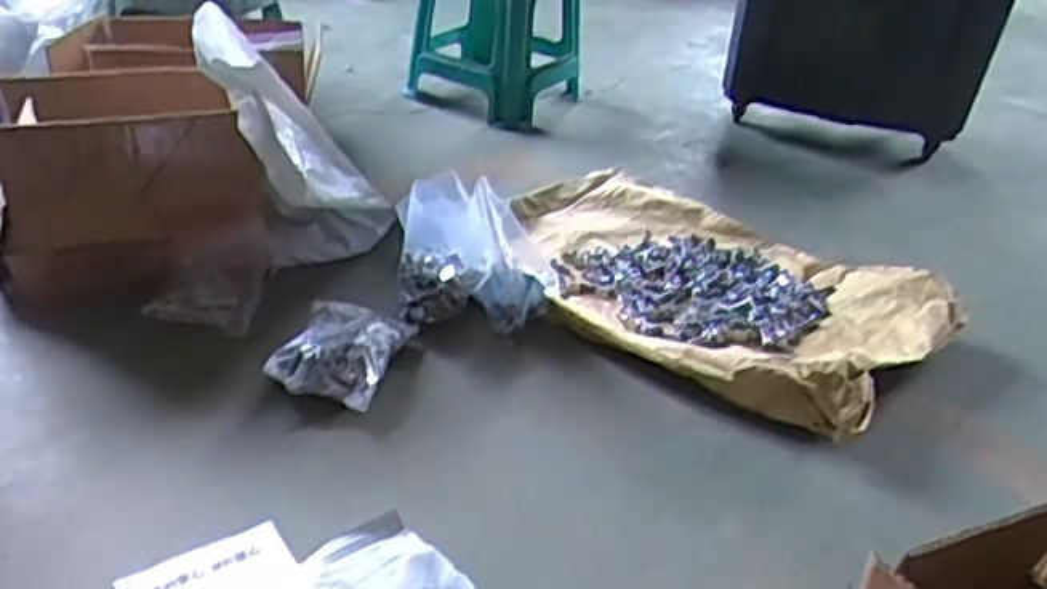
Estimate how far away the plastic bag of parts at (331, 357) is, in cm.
121.3
